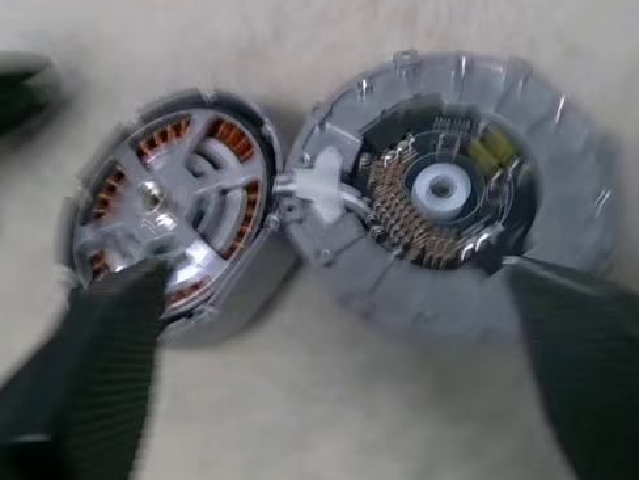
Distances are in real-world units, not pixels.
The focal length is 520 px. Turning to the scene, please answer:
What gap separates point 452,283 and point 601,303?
52 millimetres

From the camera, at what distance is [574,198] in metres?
0.128

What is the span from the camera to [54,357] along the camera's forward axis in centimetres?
6.5

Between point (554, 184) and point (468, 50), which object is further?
point (468, 50)

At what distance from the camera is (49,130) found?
25.7cm

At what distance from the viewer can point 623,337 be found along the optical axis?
7.2 centimetres

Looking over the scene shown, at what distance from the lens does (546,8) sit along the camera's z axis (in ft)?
0.591

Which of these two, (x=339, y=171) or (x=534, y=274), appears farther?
(x=339, y=171)

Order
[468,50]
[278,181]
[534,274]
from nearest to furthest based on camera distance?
1. [534,274]
2. [278,181]
3. [468,50]

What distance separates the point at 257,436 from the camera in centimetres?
16.7

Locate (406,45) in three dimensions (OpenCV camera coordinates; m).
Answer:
(0.033, -0.074, 0.195)

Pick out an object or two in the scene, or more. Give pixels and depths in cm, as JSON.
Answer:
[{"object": "motor housing", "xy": [177, 219], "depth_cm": 16.9}, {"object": "lid", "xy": [457, 210], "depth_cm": 13.9}]

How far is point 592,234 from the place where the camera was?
12.5cm

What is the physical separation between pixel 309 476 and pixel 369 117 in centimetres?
10.8

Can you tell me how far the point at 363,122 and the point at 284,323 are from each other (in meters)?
0.073

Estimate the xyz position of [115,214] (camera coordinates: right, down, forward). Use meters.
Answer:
(-0.073, -0.009, 0.180)

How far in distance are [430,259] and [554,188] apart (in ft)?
0.113

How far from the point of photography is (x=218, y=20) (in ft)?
0.791
